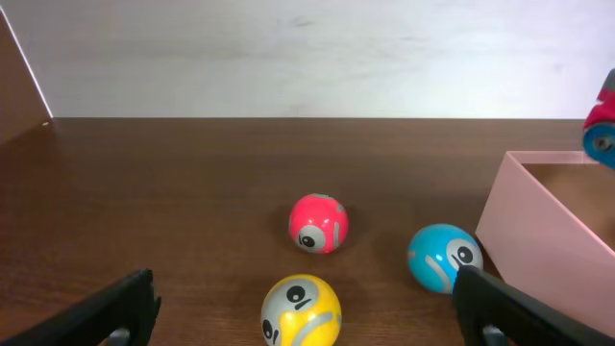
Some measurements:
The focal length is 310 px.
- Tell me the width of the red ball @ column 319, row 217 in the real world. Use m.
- Best guess: 0.055 meters.
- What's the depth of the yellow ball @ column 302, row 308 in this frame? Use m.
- 0.203 meters or so.
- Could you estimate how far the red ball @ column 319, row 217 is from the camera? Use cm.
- Estimated at 29.1 centimeters.
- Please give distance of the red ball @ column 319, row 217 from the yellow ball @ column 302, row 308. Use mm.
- 101 millimeters or so.
